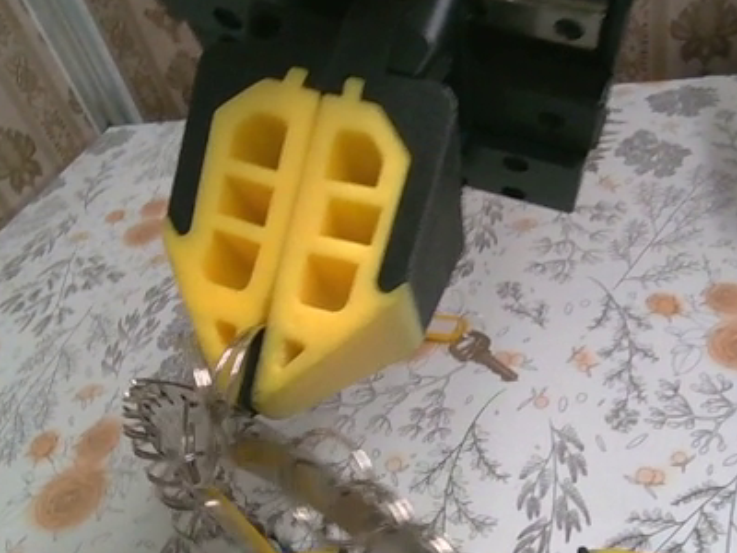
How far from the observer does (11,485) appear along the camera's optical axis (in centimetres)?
45.3

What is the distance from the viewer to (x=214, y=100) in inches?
5.68

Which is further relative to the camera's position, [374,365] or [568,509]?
[568,509]

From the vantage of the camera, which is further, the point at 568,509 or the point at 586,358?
the point at 586,358

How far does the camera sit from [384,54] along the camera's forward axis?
13.6cm

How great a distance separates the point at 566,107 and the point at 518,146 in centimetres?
1.9

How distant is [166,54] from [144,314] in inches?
16.45

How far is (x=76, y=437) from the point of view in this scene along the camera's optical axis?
471 millimetres

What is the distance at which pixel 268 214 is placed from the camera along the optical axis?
0.461 ft

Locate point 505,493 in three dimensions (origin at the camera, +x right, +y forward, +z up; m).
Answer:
(0.070, 0.355, -0.110)

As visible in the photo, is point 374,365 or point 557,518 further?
point 557,518

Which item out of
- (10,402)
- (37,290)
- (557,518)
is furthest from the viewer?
(37,290)

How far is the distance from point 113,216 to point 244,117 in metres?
0.596

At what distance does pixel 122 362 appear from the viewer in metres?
0.522

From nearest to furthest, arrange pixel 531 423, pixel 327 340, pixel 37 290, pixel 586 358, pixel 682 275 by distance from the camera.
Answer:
pixel 327 340, pixel 531 423, pixel 586 358, pixel 682 275, pixel 37 290

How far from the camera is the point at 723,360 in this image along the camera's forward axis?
1.256ft

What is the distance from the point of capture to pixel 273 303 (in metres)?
0.140

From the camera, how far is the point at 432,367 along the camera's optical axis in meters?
0.437

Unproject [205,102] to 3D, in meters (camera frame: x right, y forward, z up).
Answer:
(-0.031, 0.145, 0.033)

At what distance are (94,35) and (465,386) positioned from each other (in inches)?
26.17

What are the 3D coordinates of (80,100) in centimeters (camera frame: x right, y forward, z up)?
(-33.5, 89.5, 20.5)

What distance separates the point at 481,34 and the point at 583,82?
2.4 centimetres

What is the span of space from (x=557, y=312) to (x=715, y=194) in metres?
0.164
